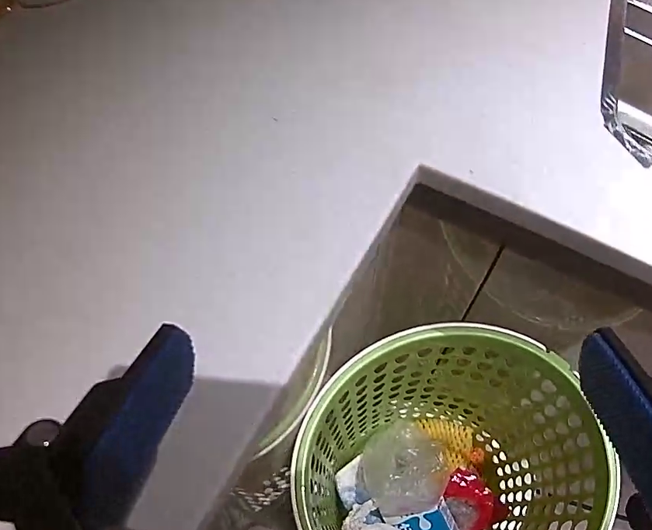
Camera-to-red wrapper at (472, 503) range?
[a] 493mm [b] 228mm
a
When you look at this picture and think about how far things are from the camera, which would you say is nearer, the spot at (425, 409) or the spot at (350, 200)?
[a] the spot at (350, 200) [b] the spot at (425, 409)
a
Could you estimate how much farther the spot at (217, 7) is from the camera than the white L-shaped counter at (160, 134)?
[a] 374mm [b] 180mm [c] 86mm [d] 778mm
c
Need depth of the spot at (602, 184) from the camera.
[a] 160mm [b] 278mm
b
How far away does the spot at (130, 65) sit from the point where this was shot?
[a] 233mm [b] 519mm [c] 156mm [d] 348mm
d
